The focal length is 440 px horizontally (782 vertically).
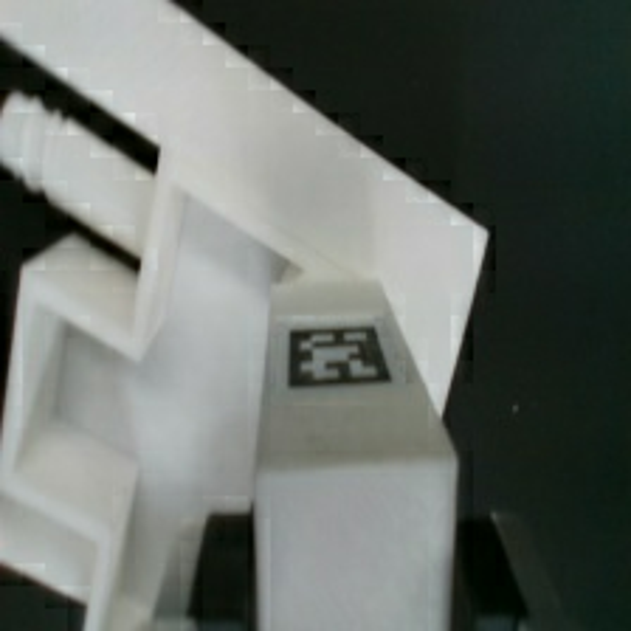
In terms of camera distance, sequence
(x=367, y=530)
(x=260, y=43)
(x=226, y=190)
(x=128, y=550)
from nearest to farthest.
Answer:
(x=367, y=530) < (x=226, y=190) < (x=260, y=43) < (x=128, y=550)

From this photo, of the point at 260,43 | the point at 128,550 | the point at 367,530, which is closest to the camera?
the point at 367,530

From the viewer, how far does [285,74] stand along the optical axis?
0.489ft

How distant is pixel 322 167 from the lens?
12.6 cm

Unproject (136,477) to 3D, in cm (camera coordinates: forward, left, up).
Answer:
(16.2, 6.7, -3.4)

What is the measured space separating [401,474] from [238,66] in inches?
3.21

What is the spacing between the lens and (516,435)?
0.172 metres

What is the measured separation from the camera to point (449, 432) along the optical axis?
170mm

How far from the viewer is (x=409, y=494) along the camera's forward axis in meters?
0.068

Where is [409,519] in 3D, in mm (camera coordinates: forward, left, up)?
(69, -14, -18)

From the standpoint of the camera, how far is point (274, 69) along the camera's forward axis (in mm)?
149

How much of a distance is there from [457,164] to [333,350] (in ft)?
0.286

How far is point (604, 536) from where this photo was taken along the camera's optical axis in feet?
0.589

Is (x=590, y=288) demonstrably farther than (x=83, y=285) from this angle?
Yes

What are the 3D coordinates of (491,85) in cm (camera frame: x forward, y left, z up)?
(15.3, -5.9, 4.3)

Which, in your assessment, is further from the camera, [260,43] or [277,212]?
[260,43]

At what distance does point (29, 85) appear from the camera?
0.145 metres

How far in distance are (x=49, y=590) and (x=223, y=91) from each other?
13.1cm

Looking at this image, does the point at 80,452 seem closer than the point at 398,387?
No

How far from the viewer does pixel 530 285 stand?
164 mm

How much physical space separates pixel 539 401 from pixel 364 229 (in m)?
0.088

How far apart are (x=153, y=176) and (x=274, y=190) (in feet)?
0.165

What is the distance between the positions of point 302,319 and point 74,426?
10.5 cm
